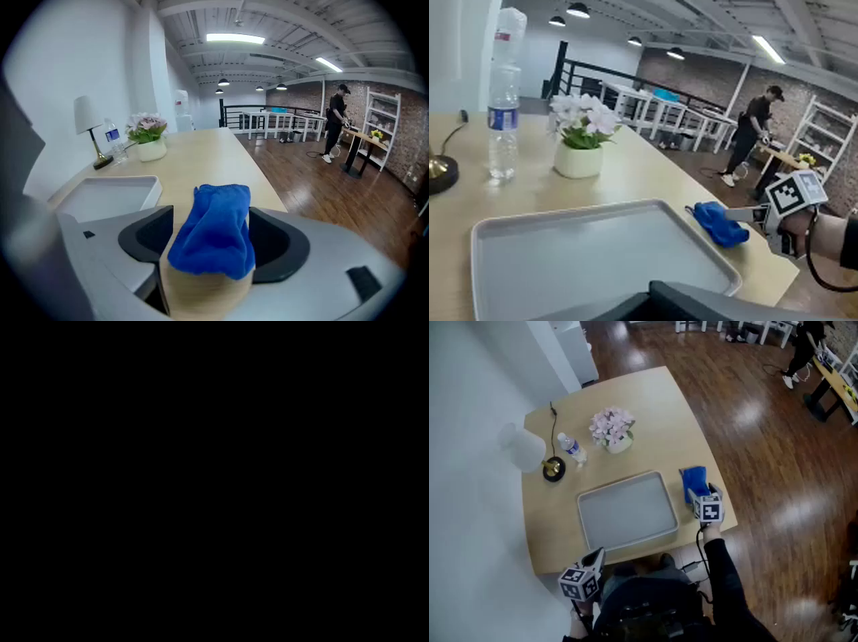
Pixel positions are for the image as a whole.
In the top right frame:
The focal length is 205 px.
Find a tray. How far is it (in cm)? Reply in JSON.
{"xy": [594, 248], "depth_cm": 32.4}
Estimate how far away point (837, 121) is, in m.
3.36
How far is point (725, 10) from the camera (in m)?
3.33
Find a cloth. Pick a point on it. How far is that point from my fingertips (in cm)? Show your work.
Where the fingertips would meet: pixel (663, 277), depth ~ 11.0 cm
Cloth: pixel (722, 225), depth ~ 45.4 cm
Ahead = object depth - fingertip depth = 45.4 - 11.0 = 34.4 cm
Right of the fingertips ~ 16.0 cm
Down from the fingertips ~ 4.4 cm
Straight-line distance = sqrt(ahead**2 + right**2 + down**2) = sqrt(34.4**2 + 16.0**2 + 4.4**2) = 38.2 cm
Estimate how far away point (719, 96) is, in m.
5.29
